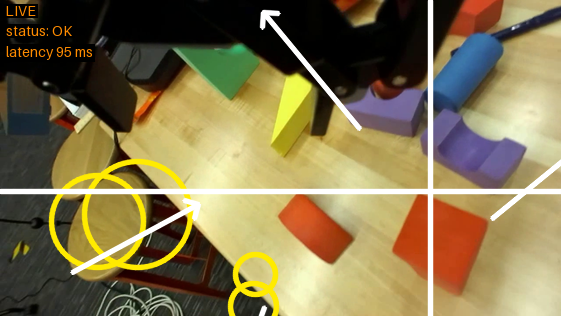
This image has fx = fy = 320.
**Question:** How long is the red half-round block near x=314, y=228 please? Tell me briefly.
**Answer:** Around 2.9 inches, longest side.

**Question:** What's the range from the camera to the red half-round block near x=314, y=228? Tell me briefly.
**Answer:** It's about 12.5 inches away.

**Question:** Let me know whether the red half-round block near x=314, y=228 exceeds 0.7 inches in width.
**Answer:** Yes.

